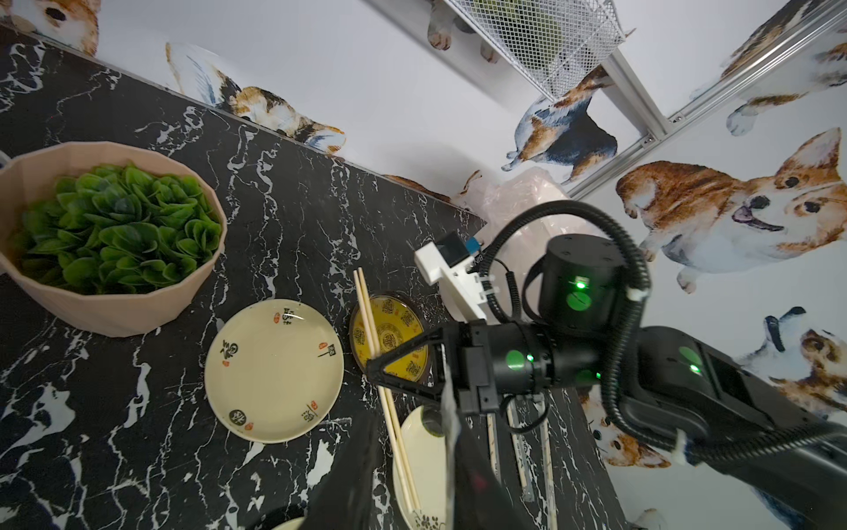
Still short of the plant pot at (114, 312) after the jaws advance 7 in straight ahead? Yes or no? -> No
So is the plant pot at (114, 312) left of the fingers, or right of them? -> Left
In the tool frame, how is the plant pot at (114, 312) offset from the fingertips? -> Left by 8.8 in; down by 1.8 in; forward by 4.6 in
